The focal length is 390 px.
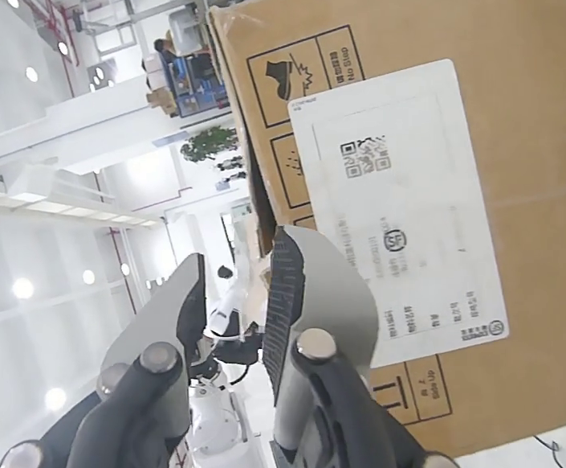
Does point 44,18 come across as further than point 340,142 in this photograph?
Yes

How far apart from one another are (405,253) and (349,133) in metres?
0.06

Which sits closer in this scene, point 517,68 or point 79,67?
point 517,68

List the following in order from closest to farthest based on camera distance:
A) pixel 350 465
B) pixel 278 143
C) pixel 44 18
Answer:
1. pixel 350 465
2. pixel 278 143
3. pixel 44 18

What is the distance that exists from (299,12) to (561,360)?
19.7 centimetres

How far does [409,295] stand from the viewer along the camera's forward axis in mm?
176

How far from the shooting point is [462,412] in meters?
0.18

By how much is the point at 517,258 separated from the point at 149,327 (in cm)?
16.3

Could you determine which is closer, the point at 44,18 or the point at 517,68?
the point at 517,68

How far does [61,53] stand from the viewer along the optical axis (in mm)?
6701

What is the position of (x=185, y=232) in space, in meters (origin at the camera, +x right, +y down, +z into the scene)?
(-2.094, -0.008, 7.811)

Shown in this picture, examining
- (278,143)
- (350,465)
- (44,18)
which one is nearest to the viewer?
(350,465)

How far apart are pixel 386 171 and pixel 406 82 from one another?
0.128 ft

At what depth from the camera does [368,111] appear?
173 millimetres

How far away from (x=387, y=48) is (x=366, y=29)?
0.01 metres

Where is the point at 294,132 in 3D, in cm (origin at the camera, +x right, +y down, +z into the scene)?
(0.3, -4.4, 17.2)

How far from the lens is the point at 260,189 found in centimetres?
18.2

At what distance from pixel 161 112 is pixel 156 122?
0.586 ft

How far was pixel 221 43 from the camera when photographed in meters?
0.17

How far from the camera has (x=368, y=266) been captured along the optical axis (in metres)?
0.17

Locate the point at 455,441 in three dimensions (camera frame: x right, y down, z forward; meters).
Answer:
(0.080, 0.097, 0.178)

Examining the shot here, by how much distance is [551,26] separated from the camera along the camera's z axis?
177 millimetres

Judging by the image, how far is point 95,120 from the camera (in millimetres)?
5337
